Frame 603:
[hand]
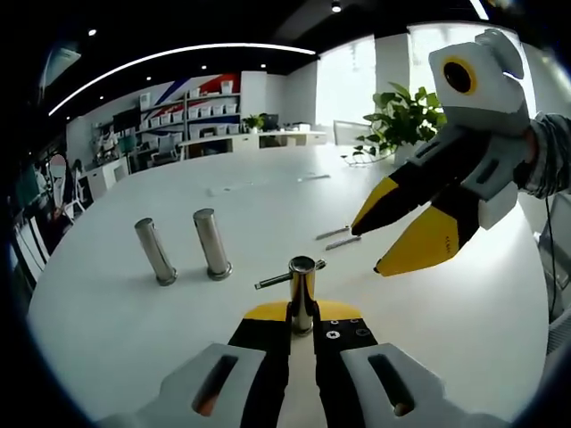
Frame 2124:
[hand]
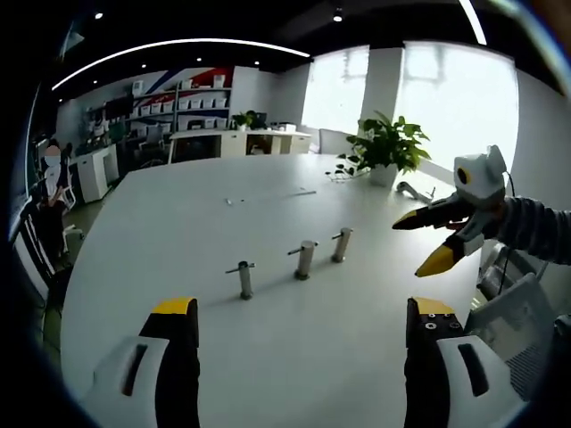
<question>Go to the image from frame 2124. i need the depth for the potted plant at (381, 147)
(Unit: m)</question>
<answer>0.75 meters</answer>
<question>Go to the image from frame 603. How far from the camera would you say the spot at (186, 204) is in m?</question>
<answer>0.32 meters</answer>
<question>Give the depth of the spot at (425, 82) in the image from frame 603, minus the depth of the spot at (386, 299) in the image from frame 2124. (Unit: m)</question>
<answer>1.29 meters</answer>
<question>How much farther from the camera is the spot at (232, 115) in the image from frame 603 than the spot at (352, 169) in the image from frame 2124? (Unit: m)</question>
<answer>3.60 meters</answer>
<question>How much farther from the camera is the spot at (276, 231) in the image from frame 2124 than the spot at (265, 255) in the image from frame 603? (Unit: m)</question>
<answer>0.21 meters</answer>
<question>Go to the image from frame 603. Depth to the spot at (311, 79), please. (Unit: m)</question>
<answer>3.74 meters</answer>
